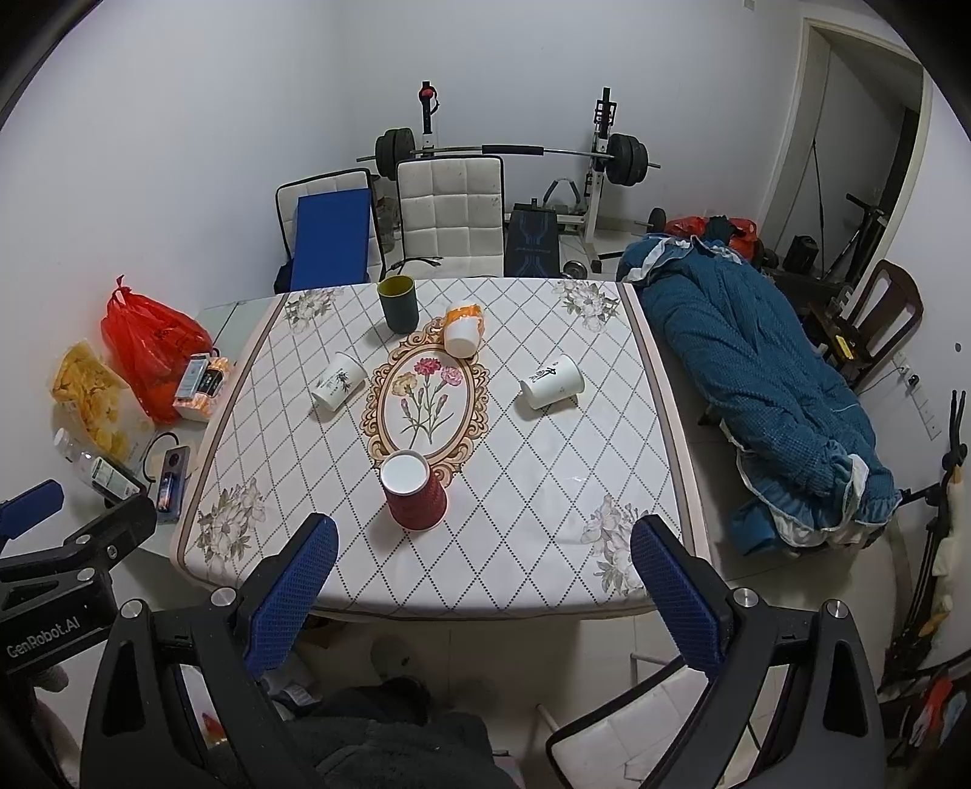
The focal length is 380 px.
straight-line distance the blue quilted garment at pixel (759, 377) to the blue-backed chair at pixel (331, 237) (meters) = 1.65
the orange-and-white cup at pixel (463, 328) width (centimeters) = 7
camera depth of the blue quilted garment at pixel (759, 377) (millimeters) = 1080
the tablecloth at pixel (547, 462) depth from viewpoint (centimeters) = 58
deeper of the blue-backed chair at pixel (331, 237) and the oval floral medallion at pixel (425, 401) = blue-backed chair
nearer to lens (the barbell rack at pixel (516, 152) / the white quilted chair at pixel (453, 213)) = white quilted chair
